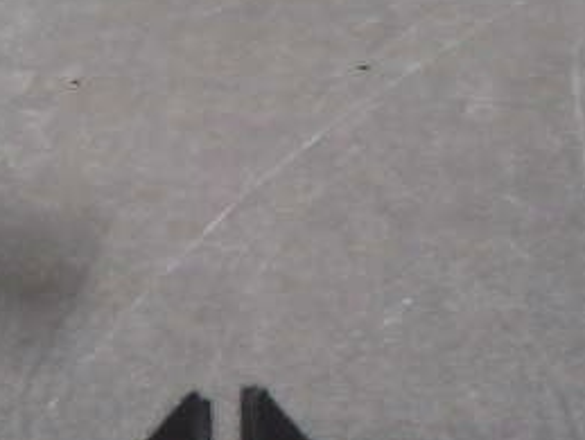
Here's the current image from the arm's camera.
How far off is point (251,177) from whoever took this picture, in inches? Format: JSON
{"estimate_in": 14.8}
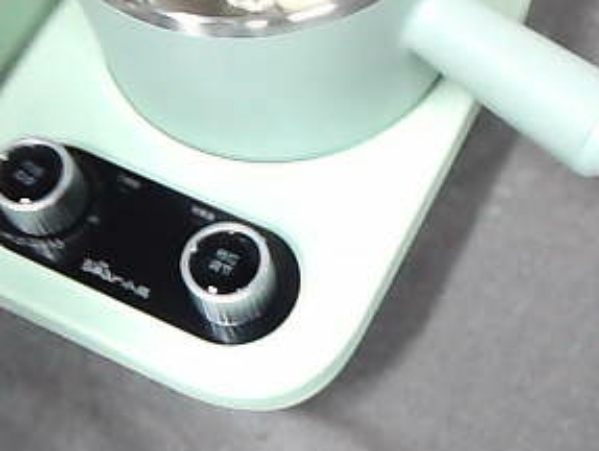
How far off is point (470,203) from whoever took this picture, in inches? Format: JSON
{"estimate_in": 16.8}
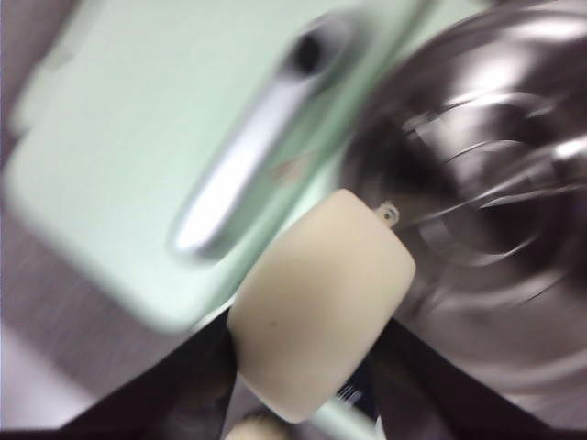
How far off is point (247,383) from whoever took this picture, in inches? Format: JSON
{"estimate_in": 3.8}
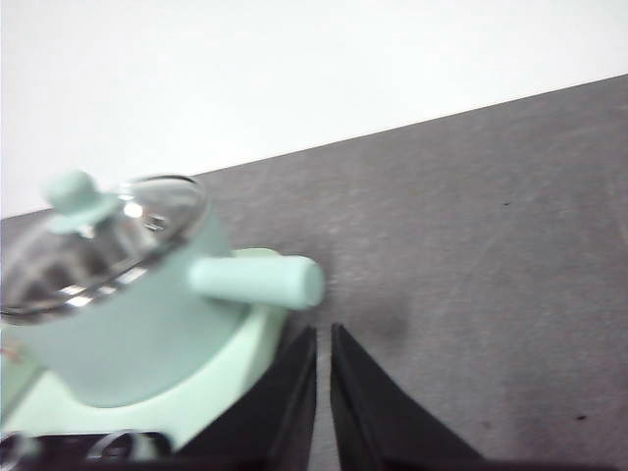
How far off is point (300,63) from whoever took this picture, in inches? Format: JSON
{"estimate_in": 27.1}
